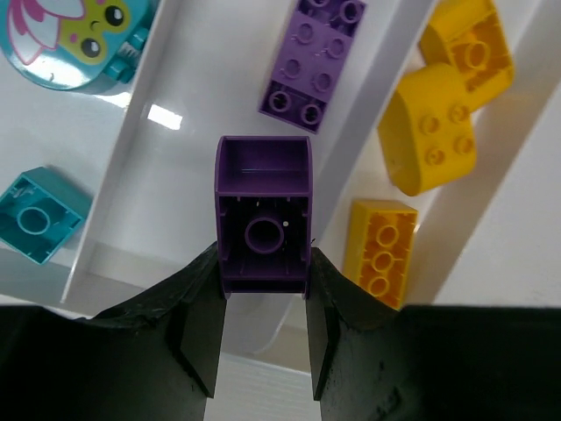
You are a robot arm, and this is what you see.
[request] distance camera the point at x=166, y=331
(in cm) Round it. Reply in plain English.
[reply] The point at x=166, y=331 is at a depth of 7 cm.
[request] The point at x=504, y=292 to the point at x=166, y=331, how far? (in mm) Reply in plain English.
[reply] distance from the point at x=504, y=292 to the point at x=166, y=331 is roughly 277 mm
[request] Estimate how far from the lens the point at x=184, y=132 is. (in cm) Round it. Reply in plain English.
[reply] From where the picture was taken, the point at x=184, y=132 is about 18 cm away.
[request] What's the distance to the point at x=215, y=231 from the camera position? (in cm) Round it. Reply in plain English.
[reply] The point at x=215, y=231 lies at roughly 20 cm from the camera.
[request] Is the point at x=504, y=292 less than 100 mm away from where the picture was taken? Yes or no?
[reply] no
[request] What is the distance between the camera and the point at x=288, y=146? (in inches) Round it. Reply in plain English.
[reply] In this image, the depth of the point at x=288, y=146 is roughly 5 in.
